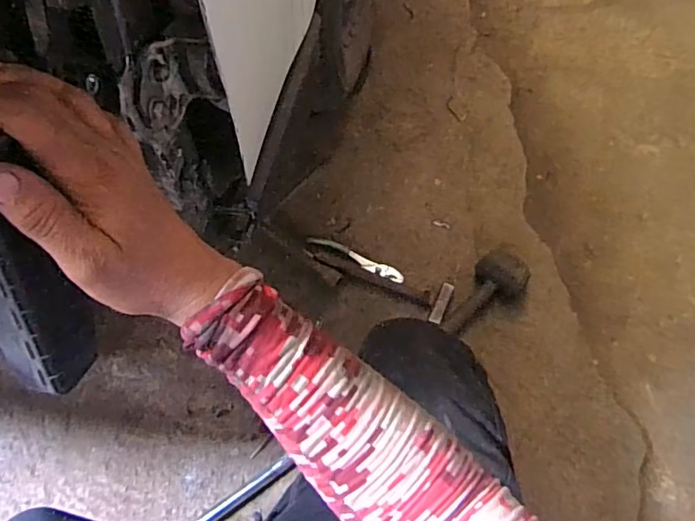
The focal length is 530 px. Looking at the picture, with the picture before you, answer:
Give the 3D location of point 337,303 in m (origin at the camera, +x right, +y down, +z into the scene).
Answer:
(-0.019, 0.078, 0.974)

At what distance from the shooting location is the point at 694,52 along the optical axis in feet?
4.282

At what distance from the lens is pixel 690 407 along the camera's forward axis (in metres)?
0.904

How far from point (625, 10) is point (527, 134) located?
542 mm

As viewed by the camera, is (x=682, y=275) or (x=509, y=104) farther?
(x=509, y=104)

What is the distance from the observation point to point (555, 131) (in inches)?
46.57

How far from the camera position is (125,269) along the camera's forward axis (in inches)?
10.60

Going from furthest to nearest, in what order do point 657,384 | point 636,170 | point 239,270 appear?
point 636,170, point 657,384, point 239,270

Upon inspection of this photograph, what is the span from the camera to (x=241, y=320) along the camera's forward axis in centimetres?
30.1

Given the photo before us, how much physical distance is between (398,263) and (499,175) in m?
0.297

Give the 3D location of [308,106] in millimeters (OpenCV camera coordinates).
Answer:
(-78, -308, 1069)

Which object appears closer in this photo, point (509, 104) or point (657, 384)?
point (657, 384)

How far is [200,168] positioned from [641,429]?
81.6 centimetres

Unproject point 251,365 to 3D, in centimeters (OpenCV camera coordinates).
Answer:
(-5.5, 6.1, 30.7)

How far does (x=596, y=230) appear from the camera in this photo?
1.070 metres

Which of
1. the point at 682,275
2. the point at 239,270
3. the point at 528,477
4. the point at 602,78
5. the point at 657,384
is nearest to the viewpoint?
the point at 239,270

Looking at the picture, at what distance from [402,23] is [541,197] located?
576mm

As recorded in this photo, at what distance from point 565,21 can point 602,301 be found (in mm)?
797

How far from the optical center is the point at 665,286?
1.019 meters

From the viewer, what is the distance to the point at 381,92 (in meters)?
1.224

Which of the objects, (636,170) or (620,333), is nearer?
(620,333)

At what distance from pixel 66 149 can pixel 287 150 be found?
83.1 centimetres

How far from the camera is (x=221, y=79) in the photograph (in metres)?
0.434
